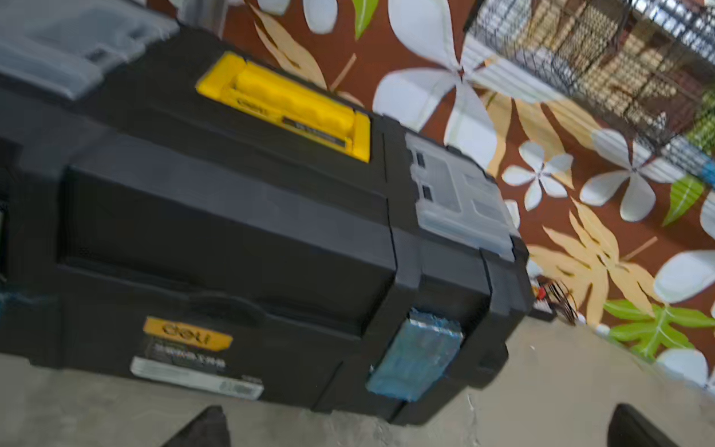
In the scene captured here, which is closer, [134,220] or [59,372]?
[134,220]

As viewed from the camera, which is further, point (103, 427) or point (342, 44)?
point (342, 44)

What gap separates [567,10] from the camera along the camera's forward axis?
38.7 centimetres

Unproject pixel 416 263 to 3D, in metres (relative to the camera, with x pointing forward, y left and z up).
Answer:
(0.234, -0.038, -0.023)

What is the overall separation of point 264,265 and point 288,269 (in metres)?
0.013

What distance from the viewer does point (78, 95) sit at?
0.220m

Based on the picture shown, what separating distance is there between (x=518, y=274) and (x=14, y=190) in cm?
27.9

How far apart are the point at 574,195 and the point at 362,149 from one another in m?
0.383

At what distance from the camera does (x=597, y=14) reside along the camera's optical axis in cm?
39.4

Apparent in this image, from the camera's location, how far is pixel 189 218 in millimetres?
210

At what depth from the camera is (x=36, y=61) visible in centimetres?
21.8

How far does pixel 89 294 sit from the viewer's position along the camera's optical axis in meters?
0.235

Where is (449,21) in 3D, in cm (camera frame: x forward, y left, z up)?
(45.5, -11.6, 23.4)

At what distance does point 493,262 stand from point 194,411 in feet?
0.774

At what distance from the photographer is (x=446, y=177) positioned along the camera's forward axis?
312 millimetres

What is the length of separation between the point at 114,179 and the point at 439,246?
175 mm

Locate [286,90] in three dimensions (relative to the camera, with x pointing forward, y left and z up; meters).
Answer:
(0.319, 0.053, 0.100)

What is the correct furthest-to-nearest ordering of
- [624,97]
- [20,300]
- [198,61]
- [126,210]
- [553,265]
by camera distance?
[553,265], [624,97], [198,61], [20,300], [126,210]

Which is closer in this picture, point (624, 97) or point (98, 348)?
point (98, 348)

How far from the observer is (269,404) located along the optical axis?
0.326m

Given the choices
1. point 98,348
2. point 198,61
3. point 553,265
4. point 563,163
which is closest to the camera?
point 98,348

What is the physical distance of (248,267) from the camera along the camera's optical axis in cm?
22.8

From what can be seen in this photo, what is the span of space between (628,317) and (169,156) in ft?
2.281
